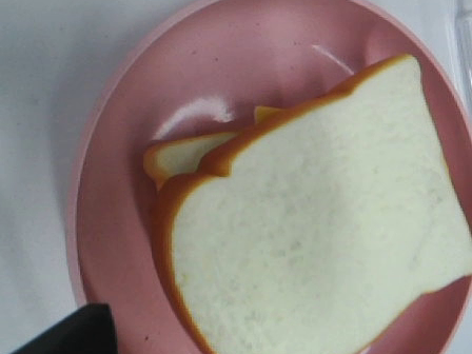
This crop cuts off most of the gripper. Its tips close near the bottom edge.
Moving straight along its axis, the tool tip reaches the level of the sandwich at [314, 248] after 80mm.
